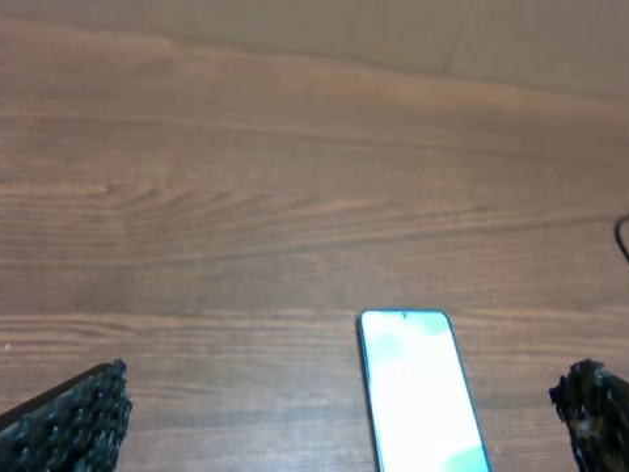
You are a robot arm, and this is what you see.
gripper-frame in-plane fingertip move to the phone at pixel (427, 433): Right by 0.066 meters; down by 0.174 meters.
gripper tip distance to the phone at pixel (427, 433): 0.226 meters.
